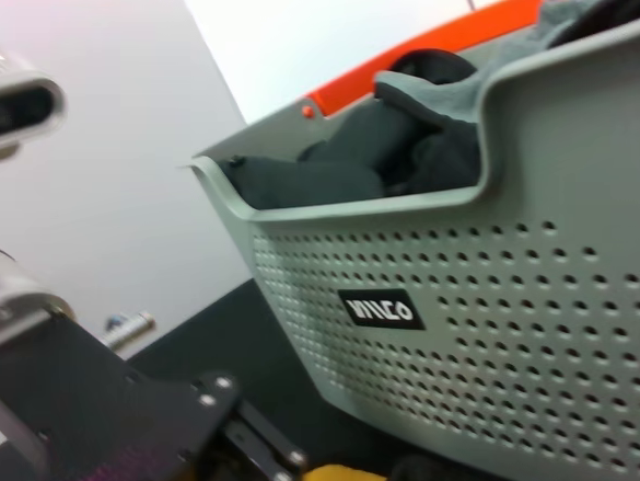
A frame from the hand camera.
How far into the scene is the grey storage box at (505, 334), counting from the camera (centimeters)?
25.8 cm
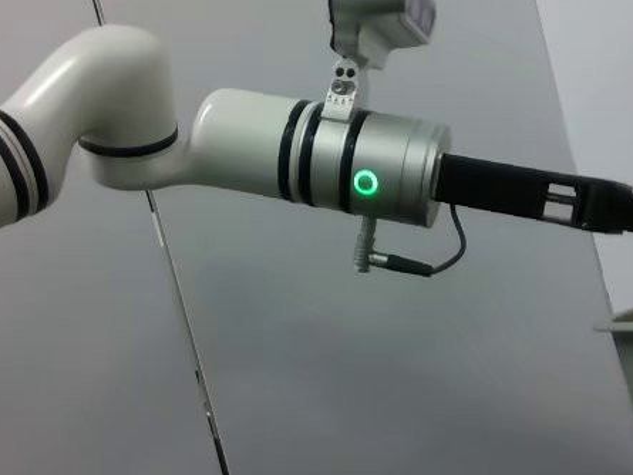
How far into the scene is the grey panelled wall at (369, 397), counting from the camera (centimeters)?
75.6 cm
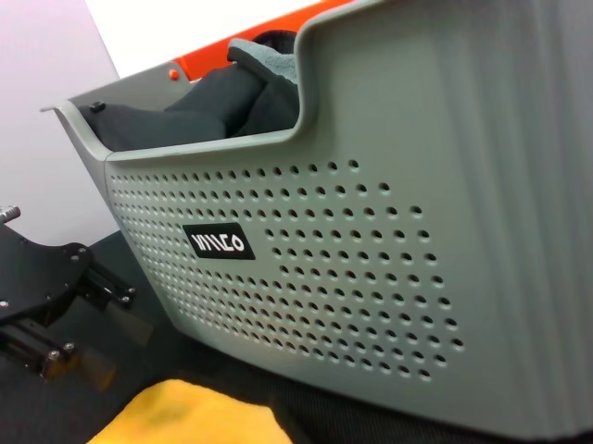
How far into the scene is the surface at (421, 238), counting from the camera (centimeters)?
21.1 cm
